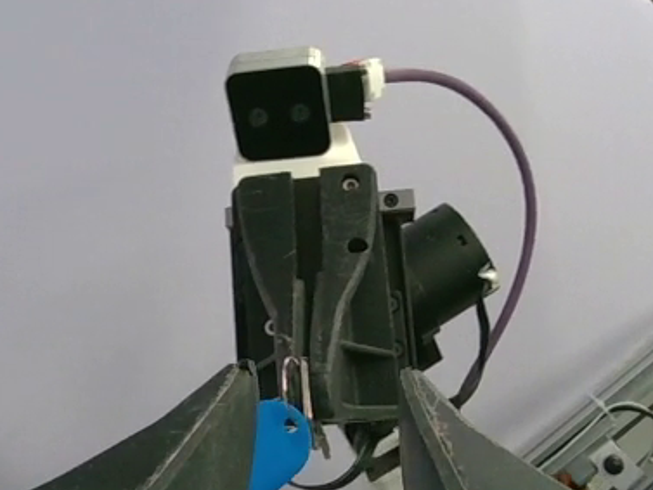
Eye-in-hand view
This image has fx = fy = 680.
Comparing pixel (239, 329) with pixel (520, 426), the nearer to the camera is pixel (239, 329).
In the real scene, pixel (239, 329) and pixel (68, 348) are separated by 55.9 cm, point to point.
From the viewpoint of this photo, pixel (90, 232) is 74.8 cm away.
